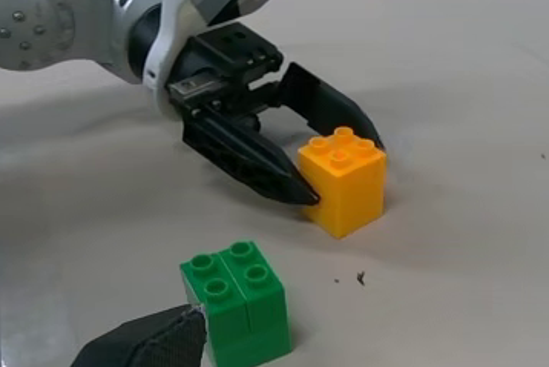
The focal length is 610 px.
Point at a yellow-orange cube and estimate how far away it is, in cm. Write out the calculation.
Location: (342, 165)
Edges: (341, 128), (341, 237)
Span in pixels = 237 − 128 = 109 px
Physical span ≈ 5.2 cm
Distance from the camera = focal length × physical span / span in pixels = 610 × 5.2 / 109 = 29.1 cm
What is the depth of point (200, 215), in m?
0.307
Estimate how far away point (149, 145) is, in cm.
35.8
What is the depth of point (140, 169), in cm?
33.9
